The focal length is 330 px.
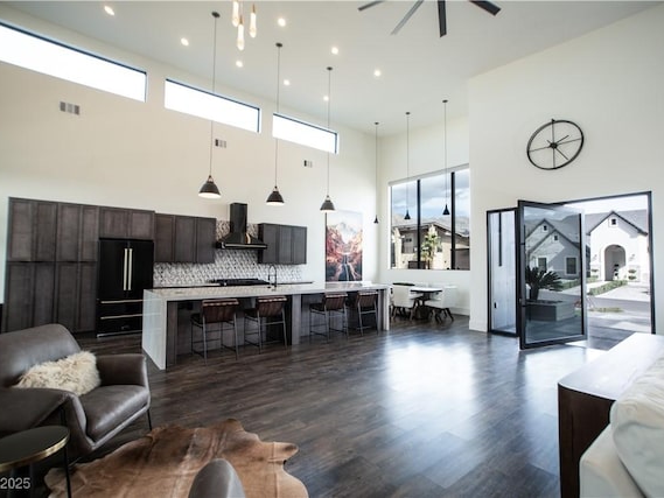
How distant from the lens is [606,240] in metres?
11.4

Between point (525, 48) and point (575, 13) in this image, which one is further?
point (525, 48)

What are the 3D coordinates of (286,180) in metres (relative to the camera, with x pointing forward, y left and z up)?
(8.75, 1.18, 1.81)

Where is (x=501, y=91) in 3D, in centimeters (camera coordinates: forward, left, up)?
(637, -328, 305)

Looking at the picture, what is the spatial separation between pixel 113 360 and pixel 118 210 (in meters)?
4.52

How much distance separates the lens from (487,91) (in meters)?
6.58

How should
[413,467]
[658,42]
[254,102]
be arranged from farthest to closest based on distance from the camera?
[254,102] > [658,42] > [413,467]

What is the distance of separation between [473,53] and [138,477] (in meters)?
7.38

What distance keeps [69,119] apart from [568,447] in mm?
8035

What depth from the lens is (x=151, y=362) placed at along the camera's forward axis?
4.50 m

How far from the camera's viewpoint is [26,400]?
197cm

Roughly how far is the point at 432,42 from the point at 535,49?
184cm

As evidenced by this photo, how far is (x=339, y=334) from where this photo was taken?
6147 millimetres

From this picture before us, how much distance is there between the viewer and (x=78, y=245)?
5.90 m

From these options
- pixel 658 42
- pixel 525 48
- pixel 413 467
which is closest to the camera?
pixel 413 467

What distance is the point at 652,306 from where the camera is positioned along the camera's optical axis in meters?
4.59

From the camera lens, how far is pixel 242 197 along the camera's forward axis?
26.3 ft

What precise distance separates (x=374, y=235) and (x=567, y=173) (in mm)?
5871

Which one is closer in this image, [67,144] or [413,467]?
[413,467]

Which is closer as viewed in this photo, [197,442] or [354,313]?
[197,442]

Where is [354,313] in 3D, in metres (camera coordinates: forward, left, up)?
(6.67, -0.45, -1.29)

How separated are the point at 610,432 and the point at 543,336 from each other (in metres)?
4.77

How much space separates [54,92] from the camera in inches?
231
